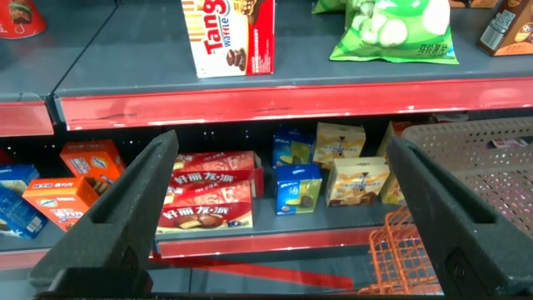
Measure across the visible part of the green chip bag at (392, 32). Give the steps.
Actual size ≈ 12.7 cm
Edge pixels: (346, 32), (450, 32)
Size in pixels = 450 − 346 = 104 px
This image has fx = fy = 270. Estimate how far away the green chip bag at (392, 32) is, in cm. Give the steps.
Distance = focal length × actual size / size in pixels = 270 × 12.7 / 104 = 33.0 cm
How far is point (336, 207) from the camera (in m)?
0.65
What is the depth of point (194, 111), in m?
0.31
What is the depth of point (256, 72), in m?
0.32
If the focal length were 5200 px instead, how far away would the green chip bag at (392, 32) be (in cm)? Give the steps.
Distance = focal length × actual size / size in pixels = 5200 × 12.7 / 104 = 635.0 cm
